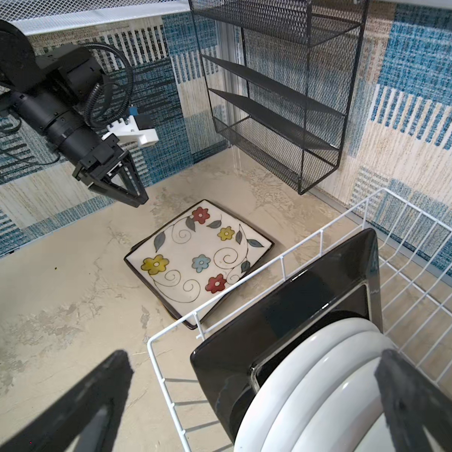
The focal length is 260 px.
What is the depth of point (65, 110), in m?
0.350
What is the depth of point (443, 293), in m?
0.453
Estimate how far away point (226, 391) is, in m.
0.205
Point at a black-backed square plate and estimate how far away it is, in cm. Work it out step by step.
Position in the image: (292, 312)
Endpoints: (207, 399), (378, 266)
Size in the image = √((378 - 207)² + (399 - 266)²) = 217 px
Real size ≈ 19.8 cm
Depth = focal length × real size / size in the image = 260 × 19.8 / 217 = 23.7 cm
